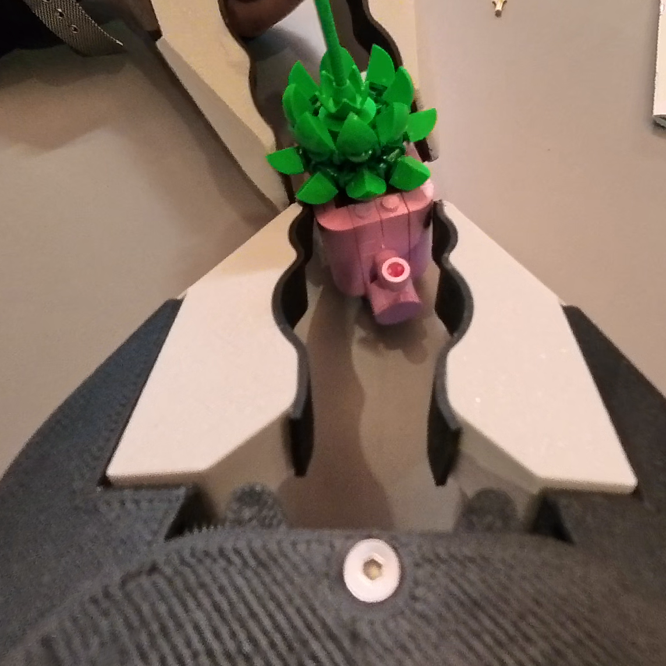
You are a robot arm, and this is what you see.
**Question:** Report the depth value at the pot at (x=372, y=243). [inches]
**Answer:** 5.1in

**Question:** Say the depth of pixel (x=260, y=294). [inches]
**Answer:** 3.8in

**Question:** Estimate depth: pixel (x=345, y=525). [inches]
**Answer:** 6.2in

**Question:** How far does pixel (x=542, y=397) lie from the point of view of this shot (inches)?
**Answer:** 2.9in

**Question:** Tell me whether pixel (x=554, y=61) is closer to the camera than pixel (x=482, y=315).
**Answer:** no

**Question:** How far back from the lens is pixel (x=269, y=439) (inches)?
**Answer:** 2.9in

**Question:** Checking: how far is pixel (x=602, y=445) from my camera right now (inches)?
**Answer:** 2.7in

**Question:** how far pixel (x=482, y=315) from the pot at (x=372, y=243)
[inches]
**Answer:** 2.0in

